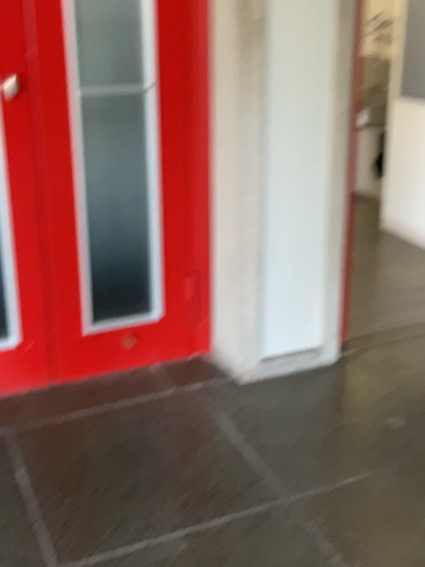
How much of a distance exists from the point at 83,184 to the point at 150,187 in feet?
0.82

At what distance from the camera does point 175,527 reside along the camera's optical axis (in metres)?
2.10

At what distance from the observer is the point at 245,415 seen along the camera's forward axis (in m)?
2.62

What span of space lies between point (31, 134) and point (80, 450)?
103 centimetres

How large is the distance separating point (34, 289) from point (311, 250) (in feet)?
3.34

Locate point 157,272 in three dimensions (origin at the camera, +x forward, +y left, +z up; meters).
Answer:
(2.83, 0.21, 0.04)

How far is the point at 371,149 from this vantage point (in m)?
4.69

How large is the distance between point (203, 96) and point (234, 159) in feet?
0.88

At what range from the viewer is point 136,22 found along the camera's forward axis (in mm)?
2504

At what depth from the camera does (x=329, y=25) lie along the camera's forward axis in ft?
8.18

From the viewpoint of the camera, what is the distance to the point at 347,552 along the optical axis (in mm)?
2003

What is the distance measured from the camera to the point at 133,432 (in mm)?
2512

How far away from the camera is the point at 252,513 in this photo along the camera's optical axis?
215cm

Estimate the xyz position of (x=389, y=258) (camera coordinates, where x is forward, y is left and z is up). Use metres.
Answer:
(4.06, -0.95, 0.14)

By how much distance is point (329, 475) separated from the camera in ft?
7.57

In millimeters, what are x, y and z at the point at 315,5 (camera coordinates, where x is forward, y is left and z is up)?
(2471, -347, 937)

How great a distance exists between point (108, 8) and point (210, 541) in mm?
1706

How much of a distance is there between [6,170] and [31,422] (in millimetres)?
848
